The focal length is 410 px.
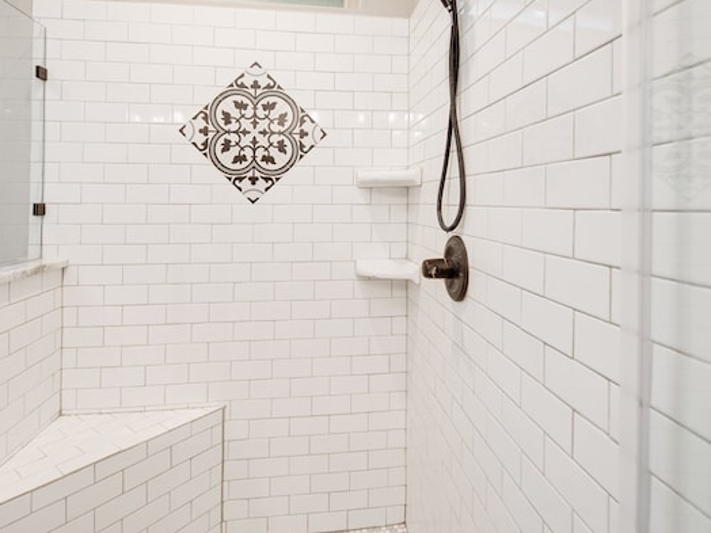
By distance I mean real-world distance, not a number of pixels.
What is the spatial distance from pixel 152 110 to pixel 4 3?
1.79 feet

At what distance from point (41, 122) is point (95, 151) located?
0.22 m

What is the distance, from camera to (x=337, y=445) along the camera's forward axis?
1.87 m

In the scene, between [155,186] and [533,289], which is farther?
[155,186]

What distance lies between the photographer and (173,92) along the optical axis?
5.68 feet

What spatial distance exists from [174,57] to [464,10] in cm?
122

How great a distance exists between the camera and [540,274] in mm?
783

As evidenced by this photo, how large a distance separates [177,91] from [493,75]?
135 cm

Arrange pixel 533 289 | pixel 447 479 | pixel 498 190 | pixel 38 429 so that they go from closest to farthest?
pixel 533 289
pixel 498 190
pixel 447 479
pixel 38 429

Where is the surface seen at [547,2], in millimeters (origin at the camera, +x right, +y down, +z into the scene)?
(353, -486, 745)

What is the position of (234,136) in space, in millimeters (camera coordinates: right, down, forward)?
(-518, -558, 1767)

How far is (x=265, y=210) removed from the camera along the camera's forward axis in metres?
1.79

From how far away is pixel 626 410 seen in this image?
0.51 metres

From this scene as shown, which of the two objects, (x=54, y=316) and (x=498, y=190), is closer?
(x=498, y=190)

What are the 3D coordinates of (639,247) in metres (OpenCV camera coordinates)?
(0.34, -0.02, 0.49)

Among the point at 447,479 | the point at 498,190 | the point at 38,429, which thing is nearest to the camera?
the point at 498,190

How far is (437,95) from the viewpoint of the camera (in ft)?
4.70

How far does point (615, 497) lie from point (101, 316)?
1851mm

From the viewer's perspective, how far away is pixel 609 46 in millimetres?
589

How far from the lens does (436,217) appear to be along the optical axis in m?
1.45

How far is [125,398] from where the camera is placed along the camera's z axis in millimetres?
1757

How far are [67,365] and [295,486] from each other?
1.10m

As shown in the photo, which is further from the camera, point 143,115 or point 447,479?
point 143,115
